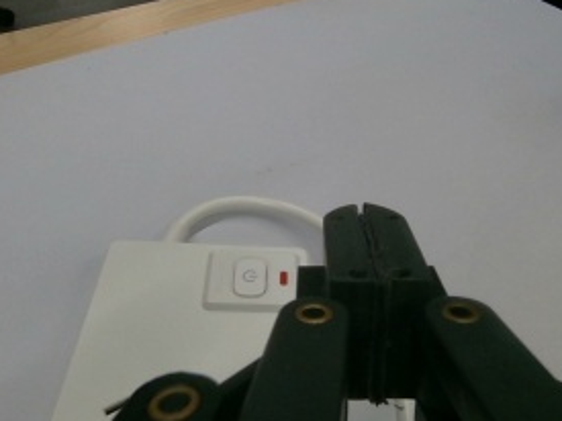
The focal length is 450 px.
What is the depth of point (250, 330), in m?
0.17
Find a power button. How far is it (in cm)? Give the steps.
Pixel: (250, 268)
Edge pixels: (233, 277), (266, 277)
Span in the image = 266 − 233 = 33 px
Actual span ≈ 1.3 cm
Depth = focal length × actual span / span in the image = 450 × 1.3 / 33 = 17.7 cm
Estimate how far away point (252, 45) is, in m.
0.35
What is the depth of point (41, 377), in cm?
17.2
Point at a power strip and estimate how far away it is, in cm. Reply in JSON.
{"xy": [189, 299], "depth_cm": 17.5}
